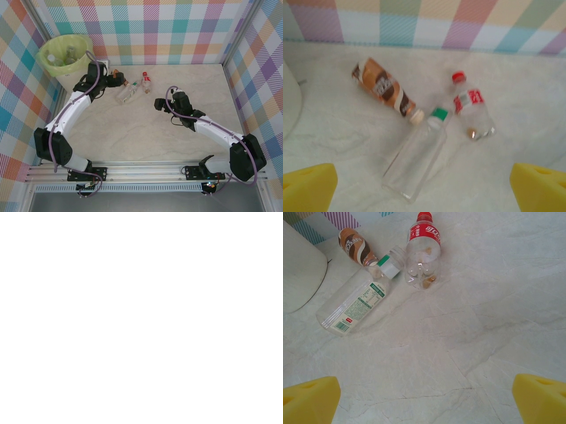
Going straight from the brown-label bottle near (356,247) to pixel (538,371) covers forty centimetres.
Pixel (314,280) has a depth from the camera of forty-eight centimetres.
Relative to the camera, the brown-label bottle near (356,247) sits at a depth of thirty-eight centimetres.
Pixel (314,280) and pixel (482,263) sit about forty-four centimetres from each other.
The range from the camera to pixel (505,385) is twenty centimetres.
